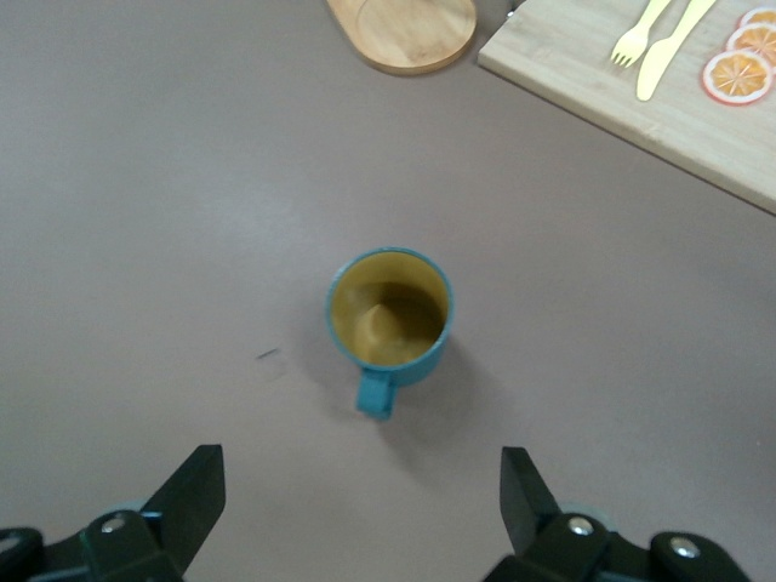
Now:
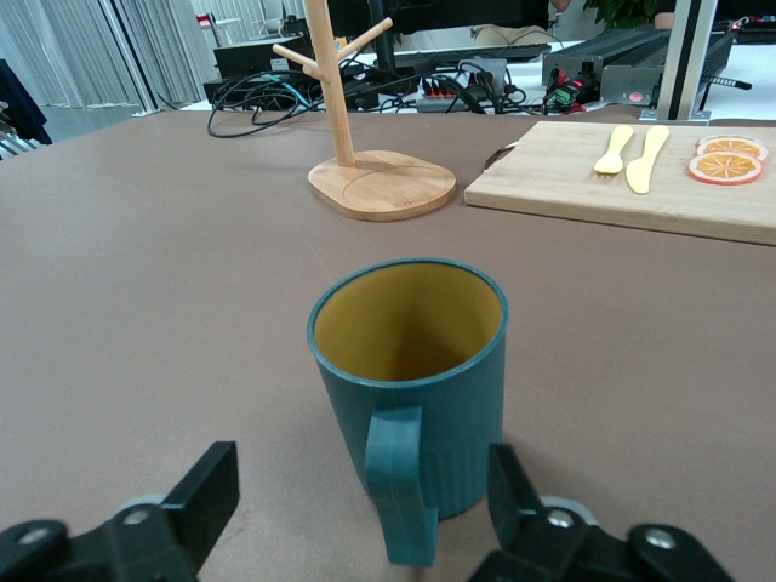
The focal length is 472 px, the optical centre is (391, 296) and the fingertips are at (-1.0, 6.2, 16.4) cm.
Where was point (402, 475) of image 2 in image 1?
[375, 410]
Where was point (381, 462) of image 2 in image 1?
[365, 402]
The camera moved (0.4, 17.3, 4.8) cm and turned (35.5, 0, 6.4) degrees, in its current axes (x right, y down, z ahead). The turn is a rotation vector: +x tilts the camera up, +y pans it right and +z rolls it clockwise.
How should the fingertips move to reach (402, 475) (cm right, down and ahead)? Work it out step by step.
Same point in image 1: (375, 410)
Lens distortion: small
Corrected for the turn = (375, 410) rotated by (-35.5, 0, -6.4) degrees = (409, 842)
Parallax in y = 842 - 475 = 367 px
Pixels from centre = 842 - 296 = 546 px
Depth = (focal length * move down - pixels from centre * move ahead) / parallax = (472 * 17.3 - 546 * 4.8) / 367 = (8165.6 - 2620.8) / 367 = 5544.8 / 367 = 15.1 cm
Right of the camera = (x - centre x) * depth / focal length = (402 - 391) * 15.1 / 472 = 0.4 cm
Down from the camera = (y - centre y) * depth / focal length = (475 - 296) * 15.1 / 472 = 5.7 cm
Offset = (right, down, depth) - fingertips = (0.4, 5.7, 15.1) - (-1.0, 6.2, 16.4) = (1.4, -0.5, -1.3) cm
Would closing now pinch that exact spot? yes
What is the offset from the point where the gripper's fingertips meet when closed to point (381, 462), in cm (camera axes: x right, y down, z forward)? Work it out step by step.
Same point in image 1: (365, 402)
Lens distortion: small
Corrected for the turn = (365, 402) rotated by (-35.5, 0, -6.4) degrees = (393, 826)
Parallax in y = 826 - 462 = 364 px
Pixels from centre = 826 - 296 = 530 px
Depth = (focal length * move down - pixels from centre * move ahead) / parallax = (472 * 17.3 - 530 * 4.8) / 364 = (8165.6 - 2544) / 364 = 5621.6 / 364 = 15.4 cm
Right of the camera = (x - centre x) * depth / focal length = (381 - 391) * 15.4 / 472 = -0.3 cm
Down from the camera = (y - centre y) * depth / focal length = (462 - 296) * 15.4 / 472 = 5.4 cm
Offset = (right, down, depth) - fingertips = (-0.3, 5.4, 15.4) - (-1.0, 6.2, 16.4) = (0.7, -0.8, -1.0) cm
Would closing now pinch that exact spot? yes
